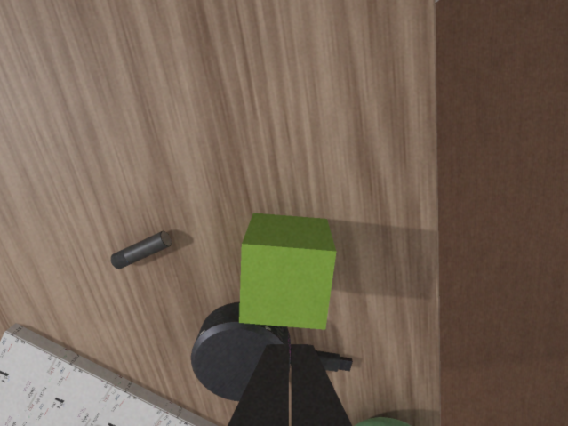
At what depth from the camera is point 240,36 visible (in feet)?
0.714

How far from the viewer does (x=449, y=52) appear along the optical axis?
101.5cm

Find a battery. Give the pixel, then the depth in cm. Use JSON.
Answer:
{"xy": [140, 250], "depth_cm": 25.7}

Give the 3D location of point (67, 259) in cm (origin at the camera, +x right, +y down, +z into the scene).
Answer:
(-19.0, 4.1, 27.8)

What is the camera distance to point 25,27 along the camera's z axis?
22.0cm

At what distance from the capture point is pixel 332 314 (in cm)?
28.9

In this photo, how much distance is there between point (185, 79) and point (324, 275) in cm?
16.8

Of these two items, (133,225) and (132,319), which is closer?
(133,225)

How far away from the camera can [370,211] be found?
25.6cm

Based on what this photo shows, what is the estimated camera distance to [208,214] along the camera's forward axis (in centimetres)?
26.1

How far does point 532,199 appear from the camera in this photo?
3.814 feet

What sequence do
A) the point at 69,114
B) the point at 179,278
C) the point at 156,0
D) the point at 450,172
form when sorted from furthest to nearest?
the point at 450,172 → the point at 179,278 → the point at 69,114 → the point at 156,0

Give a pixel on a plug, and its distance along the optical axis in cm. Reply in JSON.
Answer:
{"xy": [334, 361], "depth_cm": 29.4}

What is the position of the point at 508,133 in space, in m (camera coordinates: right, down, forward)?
(0.766, -0.270, 1.090)

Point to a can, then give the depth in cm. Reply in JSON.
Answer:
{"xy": [231, 350], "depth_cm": 26.2}

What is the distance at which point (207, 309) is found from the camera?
0.955ft

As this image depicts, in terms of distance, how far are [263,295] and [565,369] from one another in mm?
1845

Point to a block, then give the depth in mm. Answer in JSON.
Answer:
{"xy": [286, 271], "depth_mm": 208}

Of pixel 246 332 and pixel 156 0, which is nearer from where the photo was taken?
pixel 156 0

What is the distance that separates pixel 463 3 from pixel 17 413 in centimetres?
134.1

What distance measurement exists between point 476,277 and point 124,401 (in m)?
1.334
